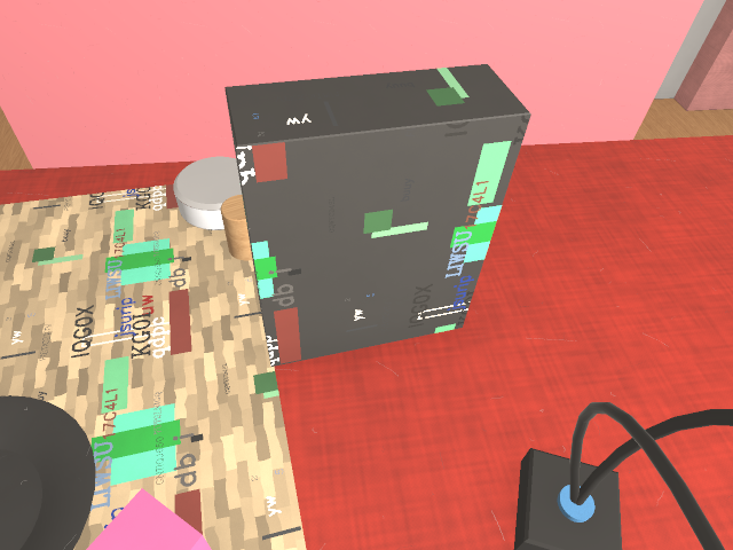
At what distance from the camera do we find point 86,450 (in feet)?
1.185

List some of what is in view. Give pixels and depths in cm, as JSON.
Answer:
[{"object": "can", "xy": [206, 190], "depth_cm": 51.8}, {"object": "box", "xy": [371, 201], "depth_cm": 32.2}]

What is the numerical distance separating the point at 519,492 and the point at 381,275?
18.1cm

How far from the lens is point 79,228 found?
0.523 meters

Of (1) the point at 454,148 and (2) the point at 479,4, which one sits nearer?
(1) the point at 454,148

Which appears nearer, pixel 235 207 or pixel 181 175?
pixel 235 207

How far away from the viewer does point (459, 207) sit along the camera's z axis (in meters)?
0.348

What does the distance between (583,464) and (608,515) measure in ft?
0.111

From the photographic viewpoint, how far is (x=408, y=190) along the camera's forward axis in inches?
12.76

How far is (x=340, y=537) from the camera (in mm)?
347

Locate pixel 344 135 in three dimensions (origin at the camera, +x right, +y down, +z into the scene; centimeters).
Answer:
(-1.2, -7.5, 28.1)

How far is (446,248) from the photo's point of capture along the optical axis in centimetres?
37.6

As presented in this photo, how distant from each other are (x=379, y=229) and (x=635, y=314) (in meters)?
0.291

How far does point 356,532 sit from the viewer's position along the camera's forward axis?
13.76 inches

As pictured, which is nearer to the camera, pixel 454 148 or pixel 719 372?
pixel 454 148

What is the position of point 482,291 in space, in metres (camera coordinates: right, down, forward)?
(0.111, 0.016, 0.497)

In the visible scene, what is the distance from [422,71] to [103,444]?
0.343 metres

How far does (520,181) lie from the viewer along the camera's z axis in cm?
61.3
